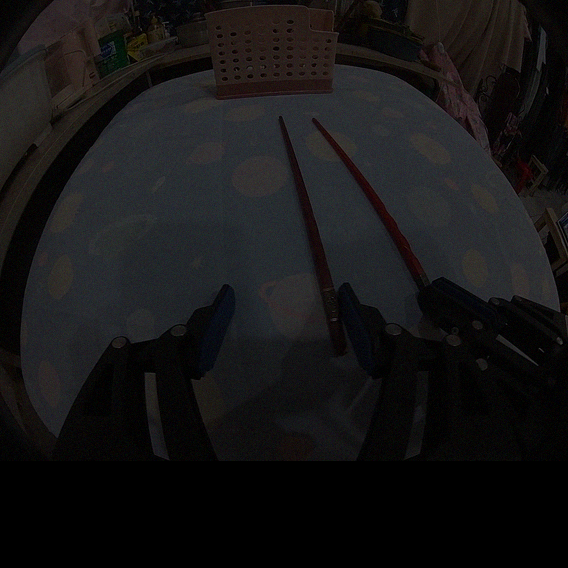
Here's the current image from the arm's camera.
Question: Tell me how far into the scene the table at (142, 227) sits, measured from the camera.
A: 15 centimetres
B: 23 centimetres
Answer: A: 15 centimetres

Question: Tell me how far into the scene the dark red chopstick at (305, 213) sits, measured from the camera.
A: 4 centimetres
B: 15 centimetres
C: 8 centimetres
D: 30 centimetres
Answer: B: 15 centimetres

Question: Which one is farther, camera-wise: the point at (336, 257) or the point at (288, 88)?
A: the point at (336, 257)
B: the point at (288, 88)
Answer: B: the point at (288, 88)

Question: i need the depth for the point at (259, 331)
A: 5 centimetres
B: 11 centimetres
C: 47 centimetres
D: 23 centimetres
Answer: B: 11 centimetres

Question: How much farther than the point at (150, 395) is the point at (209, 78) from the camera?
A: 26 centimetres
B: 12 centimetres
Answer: A: 26 centimetres

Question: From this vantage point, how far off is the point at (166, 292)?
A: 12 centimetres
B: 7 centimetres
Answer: A: 12 centimetres

